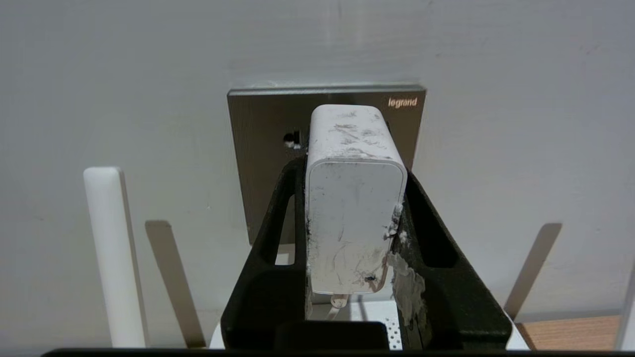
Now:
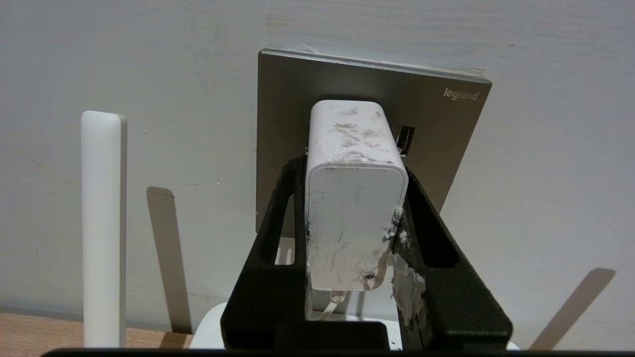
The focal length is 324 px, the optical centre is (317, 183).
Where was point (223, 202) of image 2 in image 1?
[216, 223]
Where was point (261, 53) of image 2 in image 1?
[229, 95]
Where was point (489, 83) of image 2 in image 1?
[424, 89]
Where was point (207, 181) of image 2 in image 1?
[198, 208]
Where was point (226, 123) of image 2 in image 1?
[208, 156]
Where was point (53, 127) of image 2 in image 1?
[51, 184]
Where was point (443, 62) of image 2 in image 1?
[384, 78]
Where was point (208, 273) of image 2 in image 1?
[212, 288]
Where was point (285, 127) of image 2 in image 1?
[260, 152]
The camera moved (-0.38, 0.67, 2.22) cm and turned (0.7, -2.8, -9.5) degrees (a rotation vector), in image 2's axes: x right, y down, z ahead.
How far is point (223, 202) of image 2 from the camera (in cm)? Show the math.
Match in image 1: (216, 223)
Lens distortion: small
With the camera's turn undone = (216, 223) rotated by (-0.7, 2.8, 9.5) degrees = (228, 211)
Disparity in y = 211 − 202 = 9 px, too small to triangulate
Depth ≈ 16.8 cm
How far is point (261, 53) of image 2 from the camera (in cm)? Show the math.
Match in image 1: (229, 95)
Lens distortion: small
With the camera's turn undone = (229, 95) rotated by (-0.7, 2.8, 9.5) degrees = (261, 88)
Disparity in y = 88 − 53 = 35 px
Pixels from centre = 88 − 183 = -95 px
Depth = (focal length × move down − pixels from centre × move ahead) ÷ disparity = (324 × 0.67 − (-95) × 2.22) ÷ 35 = (217.08 − (-210.9)) ÷ 35 = 427.98 ÷ 35 = 12.2 cm
